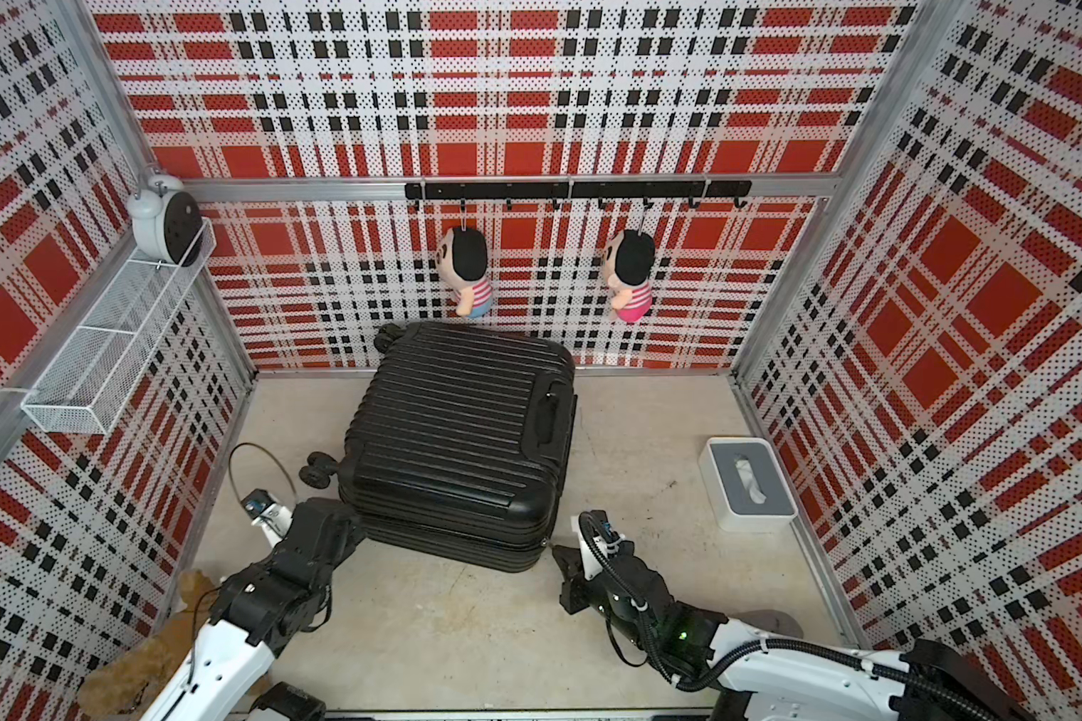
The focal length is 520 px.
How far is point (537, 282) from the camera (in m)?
1.116
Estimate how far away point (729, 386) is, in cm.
122.2
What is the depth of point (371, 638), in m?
0.861
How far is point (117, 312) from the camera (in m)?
0.798
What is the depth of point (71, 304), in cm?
73.2
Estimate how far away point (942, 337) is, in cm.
74.7
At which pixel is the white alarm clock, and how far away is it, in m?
(167, 220), 0.794 m
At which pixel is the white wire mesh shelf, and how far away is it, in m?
(91, 381), 0.705 m
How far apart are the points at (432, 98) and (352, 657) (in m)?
0.895
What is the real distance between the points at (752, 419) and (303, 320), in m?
1.043
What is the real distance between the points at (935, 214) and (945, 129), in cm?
11.6
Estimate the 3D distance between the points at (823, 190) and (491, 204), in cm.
58.5
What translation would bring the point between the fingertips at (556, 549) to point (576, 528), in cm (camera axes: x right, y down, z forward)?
1.7, -5.0, -7.6
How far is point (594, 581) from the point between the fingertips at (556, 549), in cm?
11.2
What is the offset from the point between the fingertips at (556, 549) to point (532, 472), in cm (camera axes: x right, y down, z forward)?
-4.0, -12.4, -1.0
